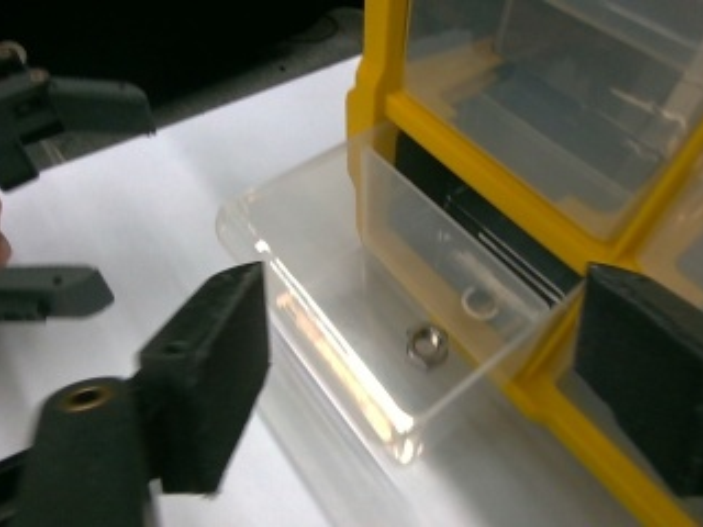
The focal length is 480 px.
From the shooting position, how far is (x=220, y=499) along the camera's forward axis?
0.738 feet

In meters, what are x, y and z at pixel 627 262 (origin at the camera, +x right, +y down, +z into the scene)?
(0.092, 0.000, 0.154)

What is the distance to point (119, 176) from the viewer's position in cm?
35.4

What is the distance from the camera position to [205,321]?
3.04 inches

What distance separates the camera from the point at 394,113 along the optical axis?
21.5cm

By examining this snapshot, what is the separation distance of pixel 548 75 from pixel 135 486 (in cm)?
15.6

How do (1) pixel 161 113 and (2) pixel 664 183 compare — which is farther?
(1) pixel 161 113

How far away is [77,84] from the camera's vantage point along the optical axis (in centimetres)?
21.6

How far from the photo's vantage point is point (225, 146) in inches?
14.77

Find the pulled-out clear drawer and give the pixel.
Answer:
(378, 319)

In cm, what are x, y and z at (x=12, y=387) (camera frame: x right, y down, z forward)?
(-17.7, 6.5, 25.9)

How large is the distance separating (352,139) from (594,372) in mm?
157

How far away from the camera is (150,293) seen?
0.294m

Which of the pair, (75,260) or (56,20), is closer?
(75,260)

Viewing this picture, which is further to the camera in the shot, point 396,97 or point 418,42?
point 396,97

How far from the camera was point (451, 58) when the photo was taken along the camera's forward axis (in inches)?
7.10

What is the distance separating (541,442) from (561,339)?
70 millimetres
